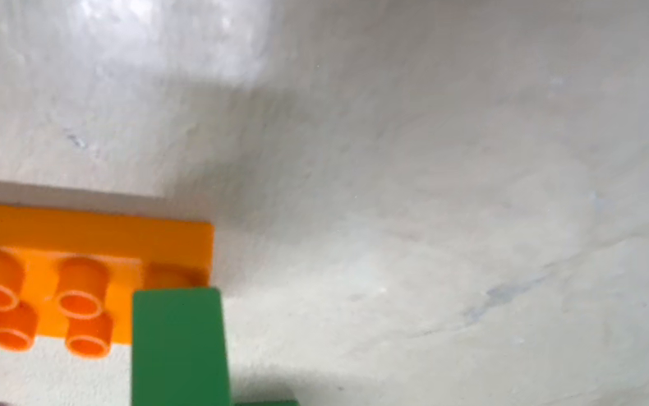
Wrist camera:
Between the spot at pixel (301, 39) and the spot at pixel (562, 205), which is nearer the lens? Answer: The spot at pixel (301, 39)
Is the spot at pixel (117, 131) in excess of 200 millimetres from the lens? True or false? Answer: False
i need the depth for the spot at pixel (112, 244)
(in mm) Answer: 95 millimetres
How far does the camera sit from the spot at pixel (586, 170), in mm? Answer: 102 millimetres
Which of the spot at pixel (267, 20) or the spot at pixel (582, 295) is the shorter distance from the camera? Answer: The spot at pixel (267, 20)
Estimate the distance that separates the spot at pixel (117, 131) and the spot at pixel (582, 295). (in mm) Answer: 99 millimetres
